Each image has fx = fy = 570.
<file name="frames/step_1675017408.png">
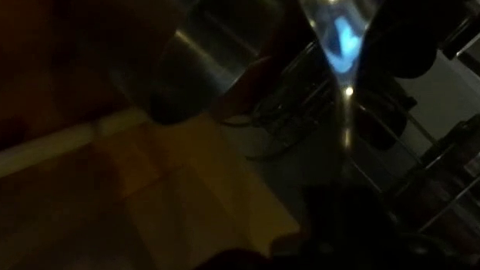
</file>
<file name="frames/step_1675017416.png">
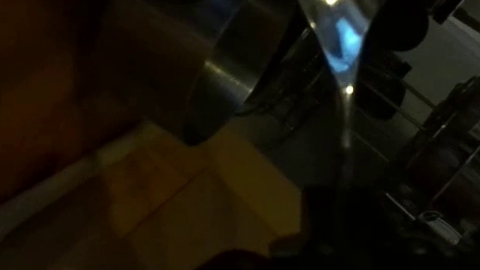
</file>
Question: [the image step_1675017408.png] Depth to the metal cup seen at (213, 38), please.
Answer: About 9.6 in

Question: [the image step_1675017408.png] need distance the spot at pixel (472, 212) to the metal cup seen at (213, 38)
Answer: About 10.5 in

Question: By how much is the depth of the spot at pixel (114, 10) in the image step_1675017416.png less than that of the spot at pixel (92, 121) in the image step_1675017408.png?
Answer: 4.9 in

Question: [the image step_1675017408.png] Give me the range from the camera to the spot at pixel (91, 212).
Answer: About 12.3 in

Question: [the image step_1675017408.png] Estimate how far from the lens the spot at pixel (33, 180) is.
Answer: About 11.8 in

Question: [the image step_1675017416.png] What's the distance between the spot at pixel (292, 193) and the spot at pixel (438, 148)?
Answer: About 5.2 in

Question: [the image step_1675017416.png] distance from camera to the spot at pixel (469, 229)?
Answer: About 17.7 in

